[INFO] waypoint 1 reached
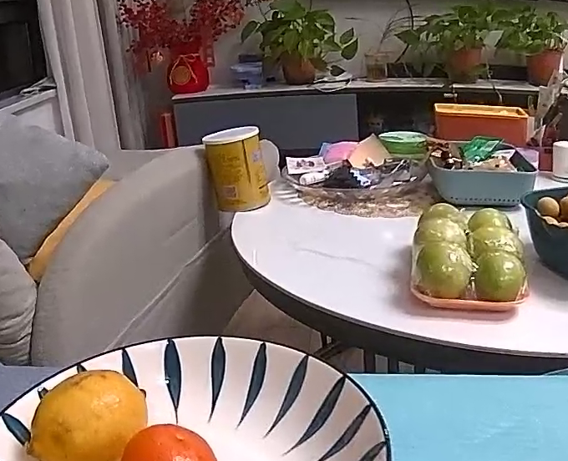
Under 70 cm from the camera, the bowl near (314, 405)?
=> Yes.
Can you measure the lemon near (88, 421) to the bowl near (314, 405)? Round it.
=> 11 cm.
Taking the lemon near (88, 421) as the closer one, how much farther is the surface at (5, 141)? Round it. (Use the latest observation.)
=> 48 cm.
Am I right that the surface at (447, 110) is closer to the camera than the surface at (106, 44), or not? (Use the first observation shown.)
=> Yes.
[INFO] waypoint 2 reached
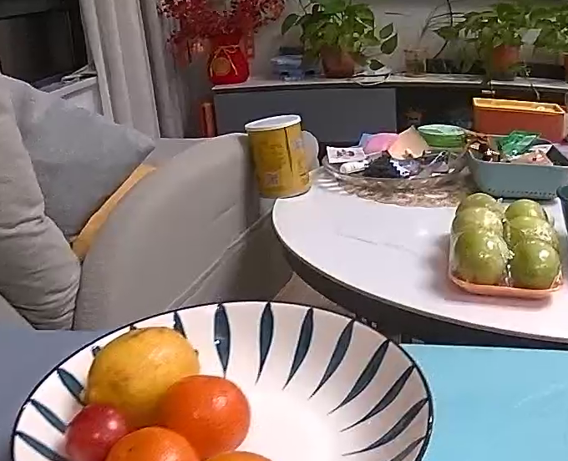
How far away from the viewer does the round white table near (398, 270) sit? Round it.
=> 71 cm.
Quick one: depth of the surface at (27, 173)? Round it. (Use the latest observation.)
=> 60 cm.
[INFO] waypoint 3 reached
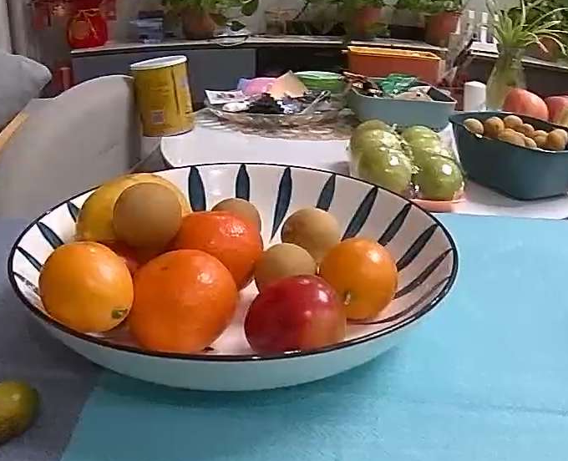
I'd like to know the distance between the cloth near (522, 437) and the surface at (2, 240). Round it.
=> 29 cm.
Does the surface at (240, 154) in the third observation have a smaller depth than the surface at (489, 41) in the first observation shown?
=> Yes.
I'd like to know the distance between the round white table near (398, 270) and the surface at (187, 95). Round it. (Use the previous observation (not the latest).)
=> 198 cm.
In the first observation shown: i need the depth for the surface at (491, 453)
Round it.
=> 27 cm.
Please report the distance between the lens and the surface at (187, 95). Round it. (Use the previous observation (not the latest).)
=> 252 cm.
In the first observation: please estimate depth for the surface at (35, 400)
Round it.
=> 28 cm.
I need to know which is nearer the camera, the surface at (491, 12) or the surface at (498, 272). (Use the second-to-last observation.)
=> The surface at (498, 272).
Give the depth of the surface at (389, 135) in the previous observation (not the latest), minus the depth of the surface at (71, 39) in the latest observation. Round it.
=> -114 cm.
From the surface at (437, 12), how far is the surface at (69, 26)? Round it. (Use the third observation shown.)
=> 144 cm.
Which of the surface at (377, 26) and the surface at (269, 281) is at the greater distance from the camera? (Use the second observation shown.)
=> The surface at (377, 26).
